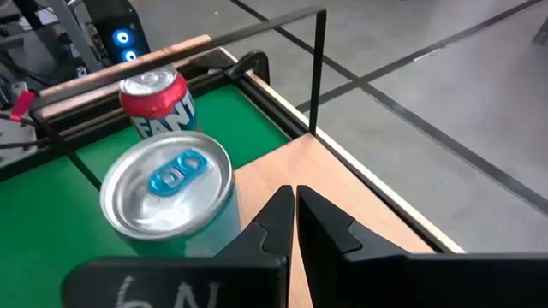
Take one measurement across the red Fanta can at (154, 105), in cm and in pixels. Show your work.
Physical size ~ 6.3 cm
Opposite edges: (126, 115), (191, 94)
Apparent size = sqrt((191 - 126)**2 + (115 - 94)**2) = 68 px
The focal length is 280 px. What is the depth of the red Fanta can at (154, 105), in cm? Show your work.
Distance from the camera = focal length * physical size / apparent size = 280 * 6.3 / 68 = 25.9 cm
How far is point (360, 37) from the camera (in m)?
2.20
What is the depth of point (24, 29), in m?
2.26
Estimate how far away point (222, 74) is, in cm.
45.0
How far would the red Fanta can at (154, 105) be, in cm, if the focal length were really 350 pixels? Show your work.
Distance from the camera = focal length * physical size / apparent size = 350 * 6.3 / 68 = 32.4 cm
